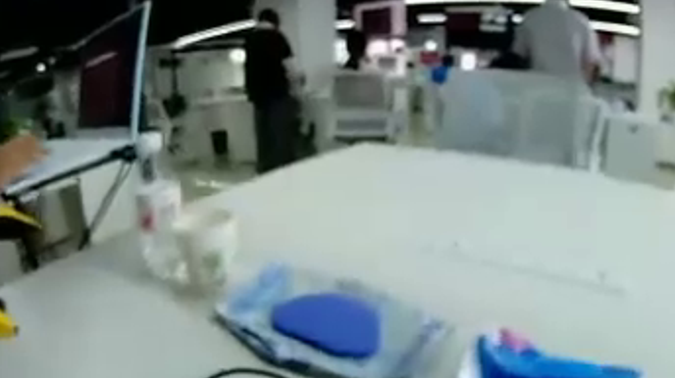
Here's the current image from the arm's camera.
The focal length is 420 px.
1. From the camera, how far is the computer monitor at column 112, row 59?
642 mm
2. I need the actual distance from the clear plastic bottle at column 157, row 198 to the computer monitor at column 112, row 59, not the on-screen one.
417 mm
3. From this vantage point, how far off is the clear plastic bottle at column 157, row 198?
450 mm
